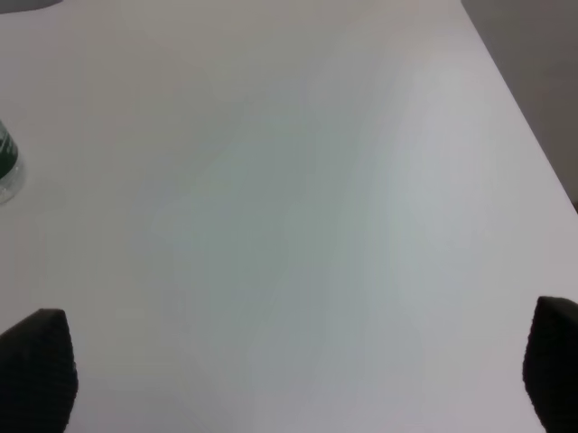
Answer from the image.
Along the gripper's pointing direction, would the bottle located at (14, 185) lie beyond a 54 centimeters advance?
No
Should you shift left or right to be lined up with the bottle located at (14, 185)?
Left
